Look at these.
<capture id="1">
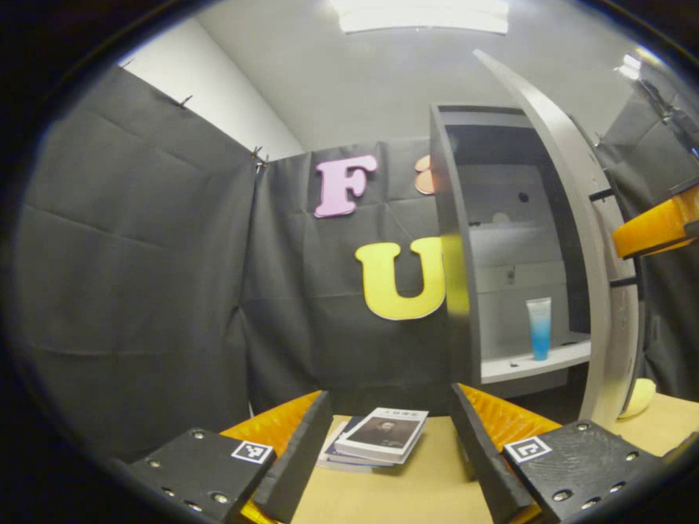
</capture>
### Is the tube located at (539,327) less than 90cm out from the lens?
yes

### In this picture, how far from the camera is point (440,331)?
~86.9cm

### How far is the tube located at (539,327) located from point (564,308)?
~34.2cm

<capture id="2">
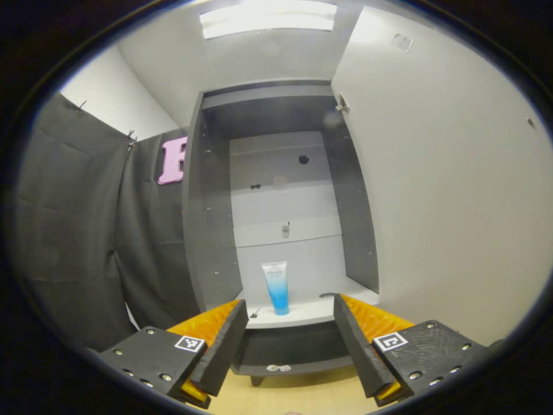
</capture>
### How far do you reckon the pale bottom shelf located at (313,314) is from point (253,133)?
~72.6cm

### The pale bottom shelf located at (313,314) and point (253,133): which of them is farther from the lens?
point (253,133)

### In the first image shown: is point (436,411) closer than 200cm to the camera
yes

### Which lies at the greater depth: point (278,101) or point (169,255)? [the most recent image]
point (169,255)

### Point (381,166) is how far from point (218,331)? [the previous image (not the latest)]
~107.4cm

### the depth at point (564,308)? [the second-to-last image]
~55.2cm

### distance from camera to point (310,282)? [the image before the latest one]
~102.2cm

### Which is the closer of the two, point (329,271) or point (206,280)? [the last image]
point (206,280)

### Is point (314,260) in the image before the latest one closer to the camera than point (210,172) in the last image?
no

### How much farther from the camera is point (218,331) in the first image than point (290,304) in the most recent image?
43.0cm

